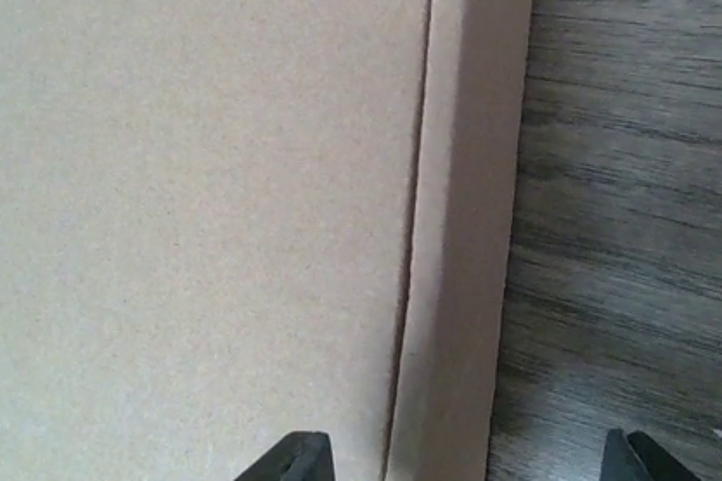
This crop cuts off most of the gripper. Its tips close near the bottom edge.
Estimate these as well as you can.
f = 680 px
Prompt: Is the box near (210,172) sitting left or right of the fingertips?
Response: Left.

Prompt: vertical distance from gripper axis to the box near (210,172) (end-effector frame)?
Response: 3cm up.

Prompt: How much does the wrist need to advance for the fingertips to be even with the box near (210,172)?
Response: 4cm.

